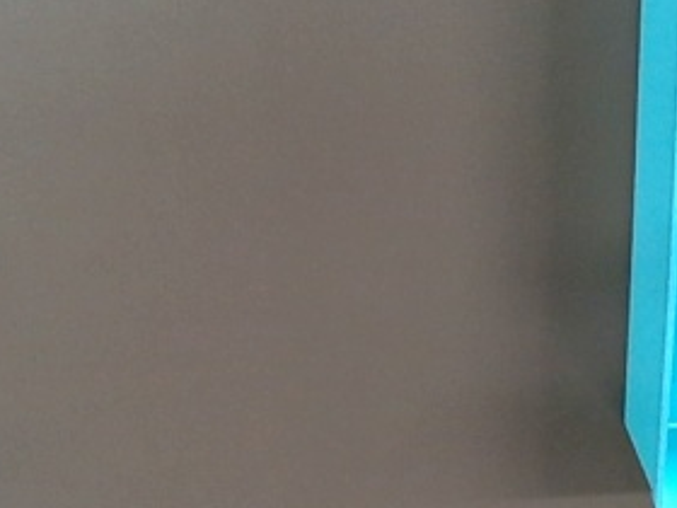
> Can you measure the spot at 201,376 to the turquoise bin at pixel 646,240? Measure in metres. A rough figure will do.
0.28 m.
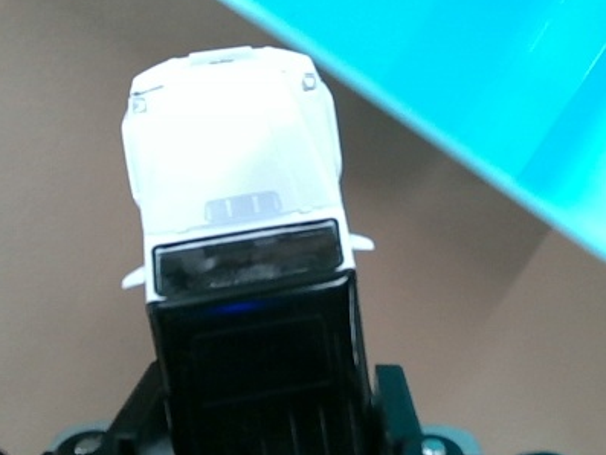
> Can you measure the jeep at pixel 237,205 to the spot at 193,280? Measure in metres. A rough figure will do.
0.02 m.
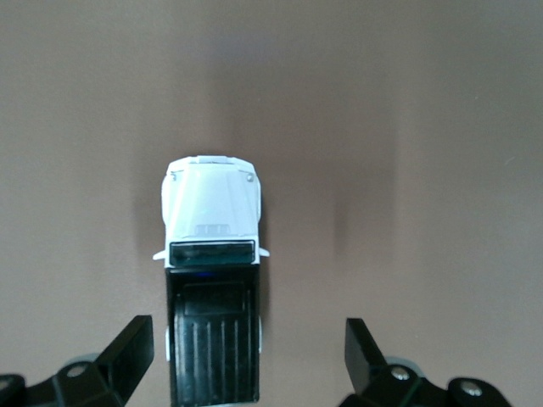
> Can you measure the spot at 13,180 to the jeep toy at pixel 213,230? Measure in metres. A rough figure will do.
0.12 m.
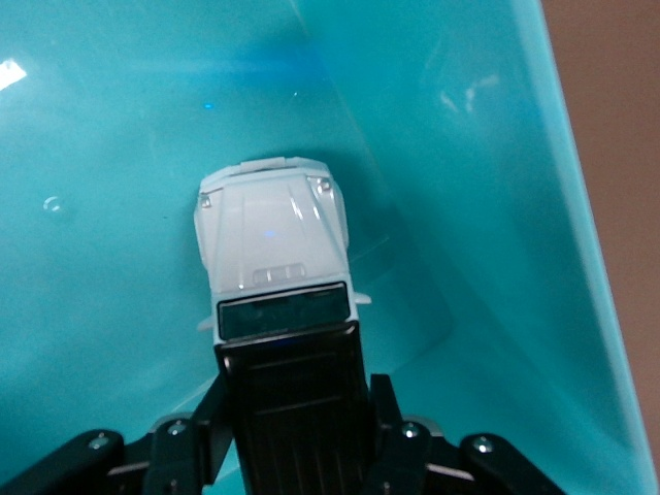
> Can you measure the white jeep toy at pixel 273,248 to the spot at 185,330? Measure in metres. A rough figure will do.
0.07 m.
